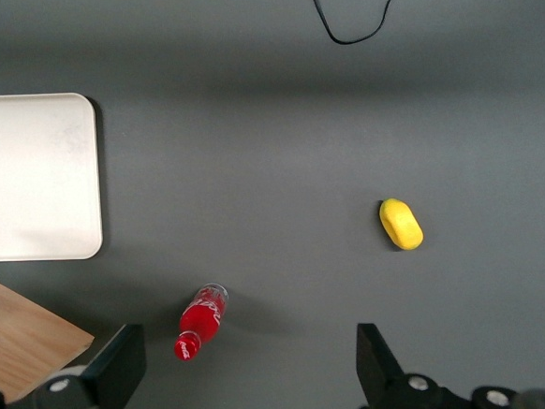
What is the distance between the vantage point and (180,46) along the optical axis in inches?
22.84

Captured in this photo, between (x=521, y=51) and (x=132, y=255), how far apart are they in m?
0.720

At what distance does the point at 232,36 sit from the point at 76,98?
0.273m

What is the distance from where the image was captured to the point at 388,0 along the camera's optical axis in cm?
58.0

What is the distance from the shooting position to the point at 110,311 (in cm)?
60.4

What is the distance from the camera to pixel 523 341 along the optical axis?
613 mm

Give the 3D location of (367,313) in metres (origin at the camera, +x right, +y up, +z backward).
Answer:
(0.160, -0.184, -0.607)

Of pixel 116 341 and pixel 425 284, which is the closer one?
pixel 116 341

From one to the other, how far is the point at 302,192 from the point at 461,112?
0.290 m

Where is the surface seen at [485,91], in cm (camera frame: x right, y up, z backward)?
(34.8, 18.5, -58.9)

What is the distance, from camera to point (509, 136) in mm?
593

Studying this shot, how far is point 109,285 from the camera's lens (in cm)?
60.1

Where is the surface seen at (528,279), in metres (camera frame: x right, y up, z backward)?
(0.433, -0.127, -0.607)

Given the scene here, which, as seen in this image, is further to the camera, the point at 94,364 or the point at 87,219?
the point at 87,219

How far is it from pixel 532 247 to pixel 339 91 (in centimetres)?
41.7

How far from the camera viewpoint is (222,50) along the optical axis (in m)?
0.581

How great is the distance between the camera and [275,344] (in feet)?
1.998

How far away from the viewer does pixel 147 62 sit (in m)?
0.581

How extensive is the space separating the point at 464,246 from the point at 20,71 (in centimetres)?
78.7

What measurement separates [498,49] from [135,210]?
650 millimetres

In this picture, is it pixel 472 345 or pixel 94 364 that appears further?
pixel 472 345
